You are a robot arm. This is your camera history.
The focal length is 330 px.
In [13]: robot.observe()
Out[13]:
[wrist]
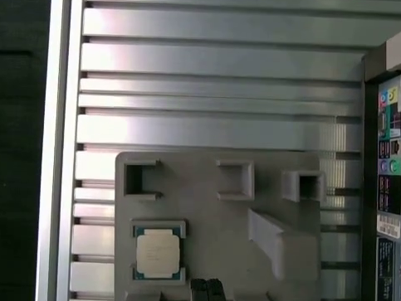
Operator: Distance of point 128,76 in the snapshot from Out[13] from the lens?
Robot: approximately 36.0 cm
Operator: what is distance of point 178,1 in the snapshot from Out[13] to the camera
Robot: approximately 36.4 cm
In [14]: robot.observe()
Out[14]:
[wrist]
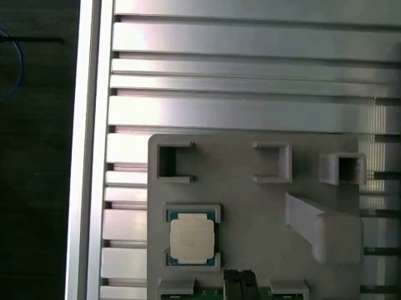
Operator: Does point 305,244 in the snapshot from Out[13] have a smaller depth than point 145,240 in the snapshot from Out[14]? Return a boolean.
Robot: true
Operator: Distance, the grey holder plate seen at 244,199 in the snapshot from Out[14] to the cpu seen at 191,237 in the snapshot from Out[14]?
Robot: approximately 6.5 cm
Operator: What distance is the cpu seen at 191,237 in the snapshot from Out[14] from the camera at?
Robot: approximately 32.5 cm
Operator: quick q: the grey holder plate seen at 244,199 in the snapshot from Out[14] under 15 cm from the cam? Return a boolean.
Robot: false
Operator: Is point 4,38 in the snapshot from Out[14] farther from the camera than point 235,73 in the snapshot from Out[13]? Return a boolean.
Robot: true
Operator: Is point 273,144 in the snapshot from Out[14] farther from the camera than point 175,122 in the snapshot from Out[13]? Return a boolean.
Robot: false
